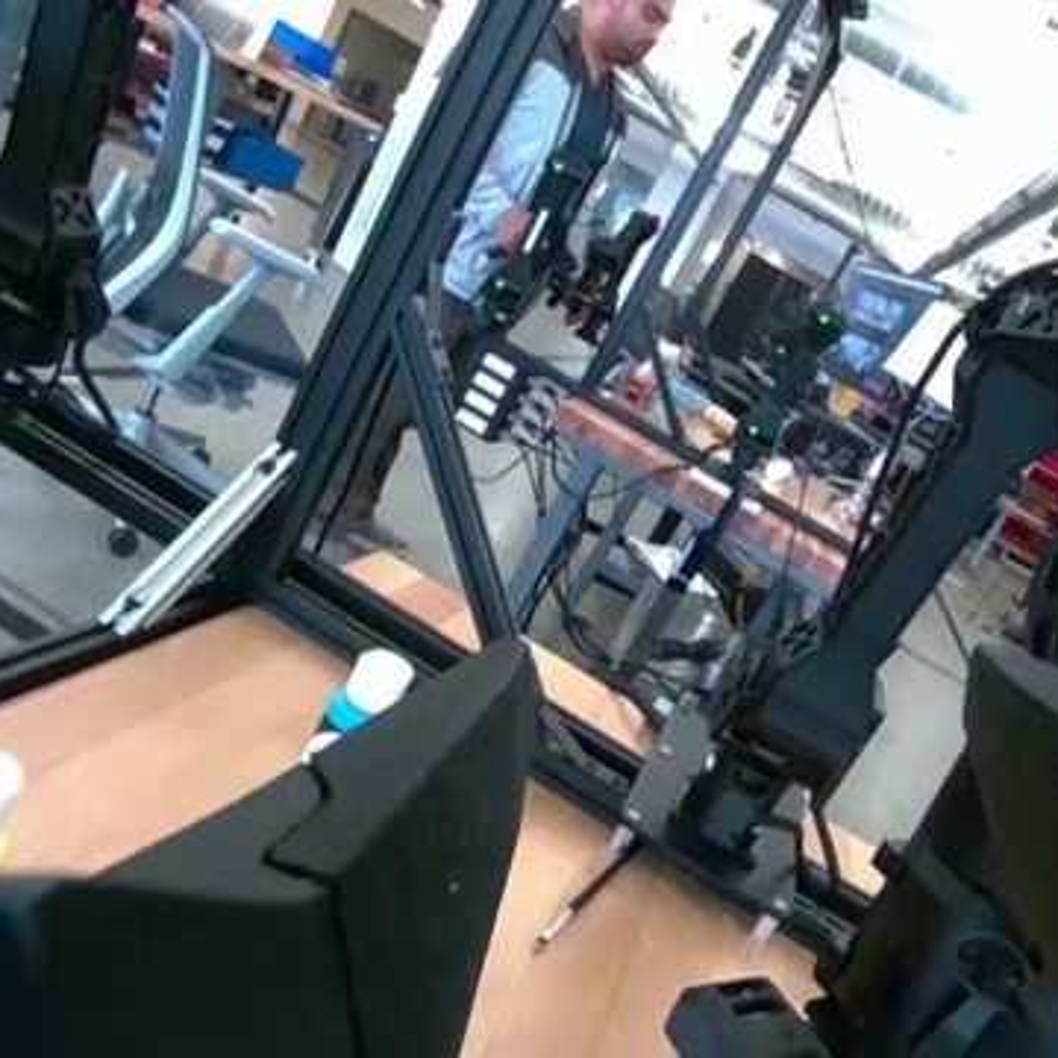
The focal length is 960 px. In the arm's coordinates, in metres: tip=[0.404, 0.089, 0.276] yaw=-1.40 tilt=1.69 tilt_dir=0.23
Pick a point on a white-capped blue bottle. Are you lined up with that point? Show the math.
White-capped blue bottle: at (377, 662)
Where the gripper would land if lowered vertically: below the picture
Gap right in the picture ≈ -0.074 m
Gap up in the picture ≈ 0.335 m
Picture right, in the arm's axes = (cos(yaw), sin(yaw)) = (cos(-1.40), sin(-1.40)) = (0.170, -0.985)
Picture up, in the arm's axes = (-sin(yaw), cos(yaw)) = (0.985, 0.170)
Move = gap right × picture right + gap up × picture up = -0.074 × (0.170, -0.985) + 0.335 × (0.985, 0.170) = (0.317, 0.130) m
Goal = tip + move = (0.404, 0.089) + (0.317, 0.130) = (0.721, 0.219) m
Length of the move = √(0.317² + 0.130²) = 0.343 m
Lined up (within 0.02 m)? 0.343 ≥ 0.02, so no
